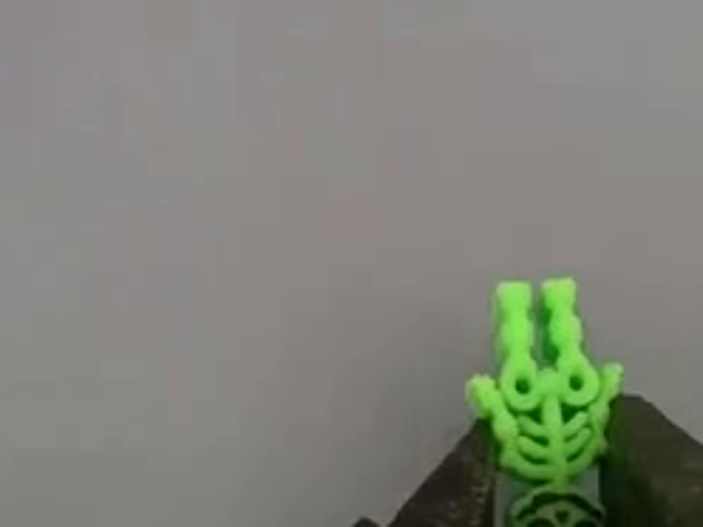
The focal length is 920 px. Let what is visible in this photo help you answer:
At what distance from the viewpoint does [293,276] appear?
128 mm

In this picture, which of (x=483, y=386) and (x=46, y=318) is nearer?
(x=483, y=386)

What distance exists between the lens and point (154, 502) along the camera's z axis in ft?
0.38

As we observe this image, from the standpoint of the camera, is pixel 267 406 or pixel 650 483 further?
pixel 267 406

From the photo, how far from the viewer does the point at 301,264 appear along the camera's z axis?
128 millimetres

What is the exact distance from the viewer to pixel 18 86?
14.0 centimetres

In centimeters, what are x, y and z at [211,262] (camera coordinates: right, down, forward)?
(-1.9, 0.0, 12.9)

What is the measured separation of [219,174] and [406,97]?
0.03 meters

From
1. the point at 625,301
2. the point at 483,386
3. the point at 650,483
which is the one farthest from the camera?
the point at 625,301

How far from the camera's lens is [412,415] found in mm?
120

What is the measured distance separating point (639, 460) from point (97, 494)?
0.07 metres

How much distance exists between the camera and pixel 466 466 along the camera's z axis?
85mm

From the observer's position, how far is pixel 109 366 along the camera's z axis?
4.86 inches

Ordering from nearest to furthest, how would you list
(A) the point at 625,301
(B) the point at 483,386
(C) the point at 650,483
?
(C) the point at 650,483, (B) the point at 483,386, (A) the point at 625,301

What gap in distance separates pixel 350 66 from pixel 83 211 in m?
0.04

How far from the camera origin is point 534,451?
0.10 m

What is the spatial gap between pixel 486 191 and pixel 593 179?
0.02m

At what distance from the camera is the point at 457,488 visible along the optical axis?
80 mm

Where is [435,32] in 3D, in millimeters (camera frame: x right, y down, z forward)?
(13, -36, 142)

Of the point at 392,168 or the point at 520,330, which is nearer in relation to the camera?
the point at 520,330

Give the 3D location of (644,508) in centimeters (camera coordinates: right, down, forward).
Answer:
(2.4, 2.0, 7.3)
